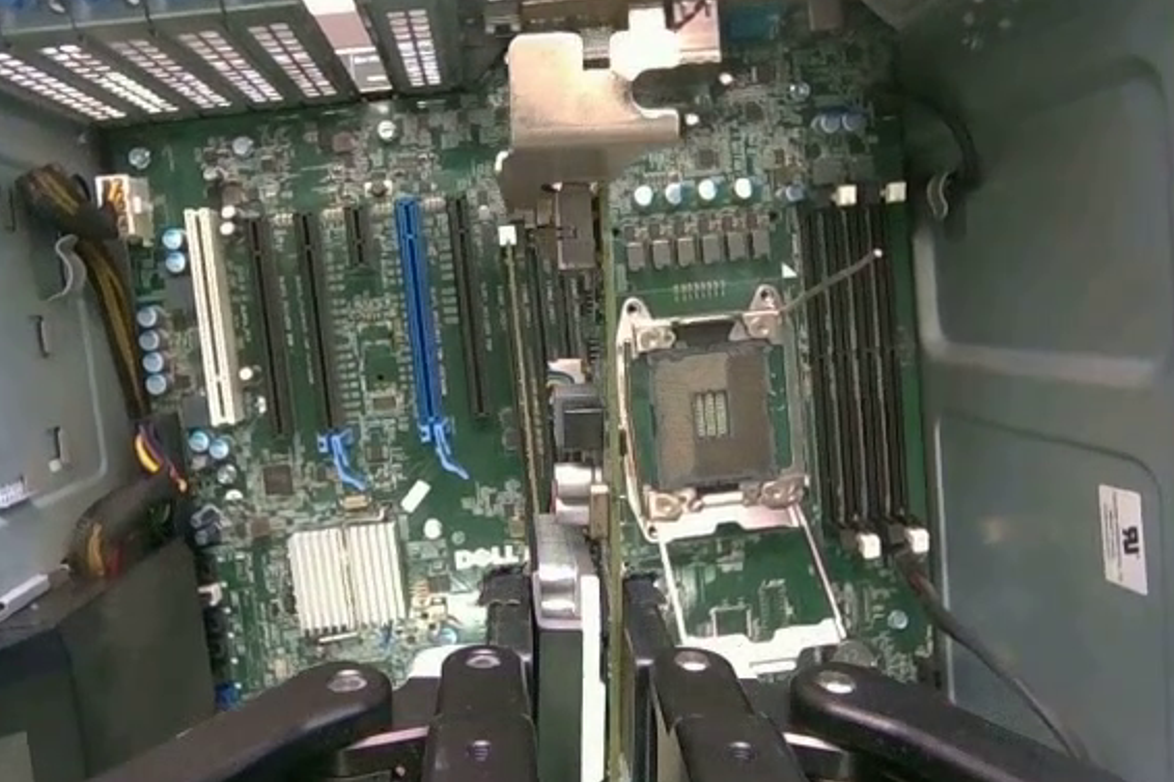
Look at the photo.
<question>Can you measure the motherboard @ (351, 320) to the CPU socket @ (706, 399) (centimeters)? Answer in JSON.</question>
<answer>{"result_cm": 15.0}</answer>
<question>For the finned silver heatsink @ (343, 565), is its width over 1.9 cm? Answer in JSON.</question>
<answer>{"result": true}</answer>
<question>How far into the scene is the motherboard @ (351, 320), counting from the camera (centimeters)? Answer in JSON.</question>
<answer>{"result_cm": 33.5}</answer>
